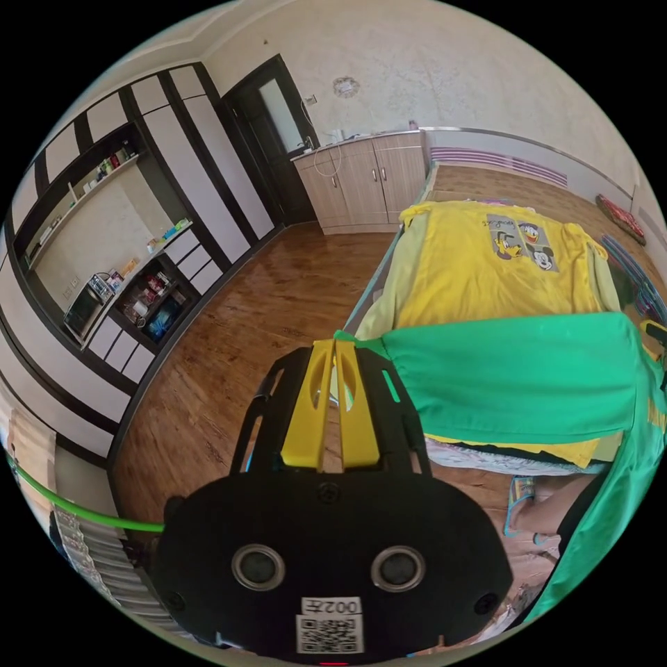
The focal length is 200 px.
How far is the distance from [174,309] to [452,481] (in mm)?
2816

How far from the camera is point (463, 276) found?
0.295 metres

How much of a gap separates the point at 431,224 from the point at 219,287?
2.420 metres

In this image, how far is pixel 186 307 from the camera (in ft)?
6.184

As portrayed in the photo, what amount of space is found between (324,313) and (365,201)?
1.223 m

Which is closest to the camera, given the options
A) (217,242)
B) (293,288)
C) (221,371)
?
(221,371)

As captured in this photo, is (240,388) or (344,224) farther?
(344,224)

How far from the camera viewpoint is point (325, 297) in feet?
4.691

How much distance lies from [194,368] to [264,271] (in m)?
1.231

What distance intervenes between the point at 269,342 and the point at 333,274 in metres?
0.753

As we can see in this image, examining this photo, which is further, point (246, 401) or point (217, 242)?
point (217, 242)

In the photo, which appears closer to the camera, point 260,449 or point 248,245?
point 260,449

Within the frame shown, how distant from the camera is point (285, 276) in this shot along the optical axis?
1.789 metres

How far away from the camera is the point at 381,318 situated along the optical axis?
1.100 ft

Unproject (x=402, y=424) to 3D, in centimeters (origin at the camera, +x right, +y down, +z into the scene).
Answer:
(2.7, 3.4, 7.1)

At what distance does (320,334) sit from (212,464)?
1.077m

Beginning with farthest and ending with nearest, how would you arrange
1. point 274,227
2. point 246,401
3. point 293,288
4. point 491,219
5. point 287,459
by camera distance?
1. point 274,227
2. point 293,288
3. point 246,401
4. point 491,219
5. point 287,459

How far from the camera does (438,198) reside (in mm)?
755

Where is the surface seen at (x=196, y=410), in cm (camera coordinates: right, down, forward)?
(-103.6, 52.5, 117.6)

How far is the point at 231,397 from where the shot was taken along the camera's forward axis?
1.151m

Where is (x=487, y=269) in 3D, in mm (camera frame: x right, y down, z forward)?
(298, -136, 303)

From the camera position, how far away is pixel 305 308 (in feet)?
4.658

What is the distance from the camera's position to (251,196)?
2.051m
